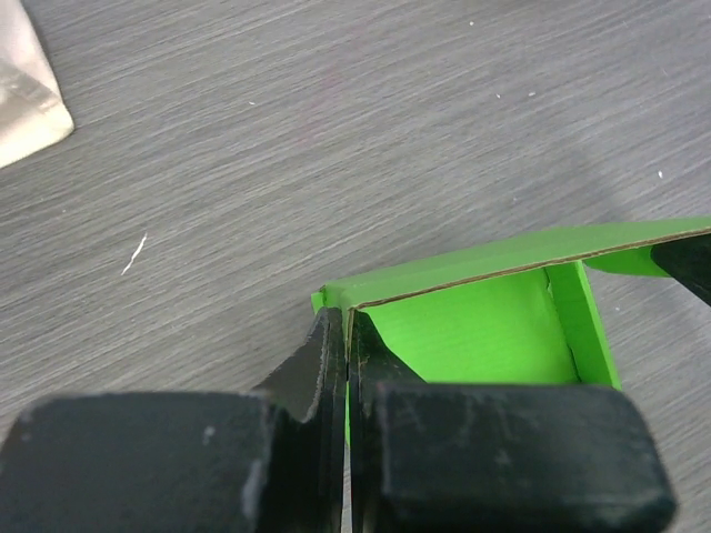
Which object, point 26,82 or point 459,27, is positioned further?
point 459,27

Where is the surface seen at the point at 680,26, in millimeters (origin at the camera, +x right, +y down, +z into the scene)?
(218, -163, 290)

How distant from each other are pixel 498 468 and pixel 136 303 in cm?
23.6

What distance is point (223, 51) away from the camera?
0.274m

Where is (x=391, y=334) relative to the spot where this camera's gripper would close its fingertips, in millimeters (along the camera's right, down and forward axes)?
(21, 15, 68)

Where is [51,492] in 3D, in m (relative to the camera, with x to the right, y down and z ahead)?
(-0.021, 0.015, 0.029)

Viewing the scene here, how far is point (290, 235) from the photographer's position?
0.795ft

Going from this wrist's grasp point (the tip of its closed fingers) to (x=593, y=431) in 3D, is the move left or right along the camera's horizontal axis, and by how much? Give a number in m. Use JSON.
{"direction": "right", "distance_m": 0.021}

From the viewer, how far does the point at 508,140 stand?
0.862 ft

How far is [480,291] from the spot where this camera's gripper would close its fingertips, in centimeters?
10.2

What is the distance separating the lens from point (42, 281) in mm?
231

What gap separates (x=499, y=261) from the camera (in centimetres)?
11.9

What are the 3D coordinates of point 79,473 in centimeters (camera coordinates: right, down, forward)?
(-1.9, 1.4, 3.0)

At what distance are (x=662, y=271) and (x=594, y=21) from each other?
22.2 centimetres

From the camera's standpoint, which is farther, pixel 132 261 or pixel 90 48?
pixel 90 48

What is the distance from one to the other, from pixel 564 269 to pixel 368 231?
0.103m

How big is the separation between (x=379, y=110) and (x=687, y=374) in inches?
8.85

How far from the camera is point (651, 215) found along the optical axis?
0.252 metres

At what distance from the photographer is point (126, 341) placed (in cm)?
22.4

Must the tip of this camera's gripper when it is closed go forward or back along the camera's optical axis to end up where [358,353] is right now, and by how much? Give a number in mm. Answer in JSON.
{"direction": "back", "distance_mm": 46}

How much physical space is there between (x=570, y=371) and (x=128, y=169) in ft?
0.876

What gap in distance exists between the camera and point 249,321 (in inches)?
9.02

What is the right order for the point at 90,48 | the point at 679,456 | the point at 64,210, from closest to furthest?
the point at 679,456 < the point at 64,210 < the point at 90,48

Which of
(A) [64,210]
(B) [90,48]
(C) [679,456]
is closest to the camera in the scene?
(C) [679,456]

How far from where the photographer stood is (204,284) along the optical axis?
0.233 metres

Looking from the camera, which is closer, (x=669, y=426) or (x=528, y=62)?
(x=669, y=426)
